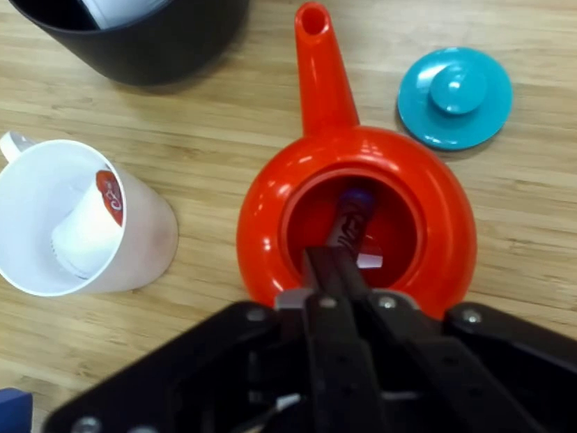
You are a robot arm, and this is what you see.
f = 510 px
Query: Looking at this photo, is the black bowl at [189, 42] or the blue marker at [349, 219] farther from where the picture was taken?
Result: The black bowl.
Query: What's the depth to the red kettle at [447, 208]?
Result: I'd say 20.5 centimetres.
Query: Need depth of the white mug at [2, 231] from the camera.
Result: Looks like 23.4 centimetres.
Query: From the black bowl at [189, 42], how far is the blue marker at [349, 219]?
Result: Just about 12.8 centimetres.
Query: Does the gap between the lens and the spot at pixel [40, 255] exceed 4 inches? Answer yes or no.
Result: yes
